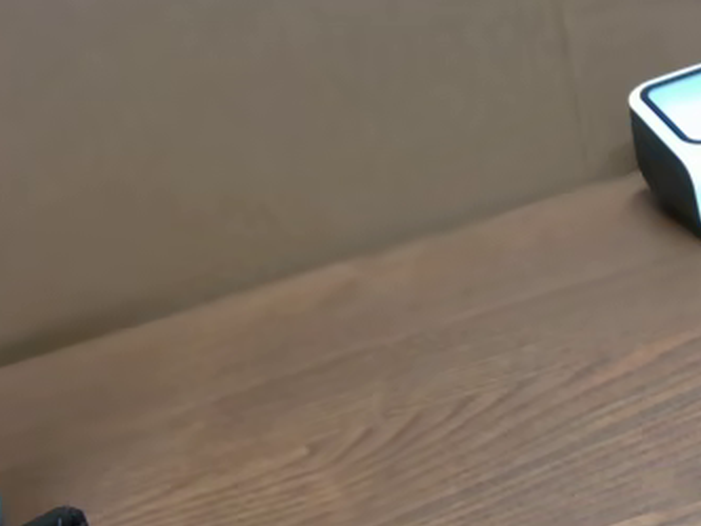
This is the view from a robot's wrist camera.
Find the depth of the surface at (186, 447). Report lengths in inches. approx. 18.0 inches
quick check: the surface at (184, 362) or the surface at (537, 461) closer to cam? the surface at (537, 461)
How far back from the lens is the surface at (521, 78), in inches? approx. 23.0 inches
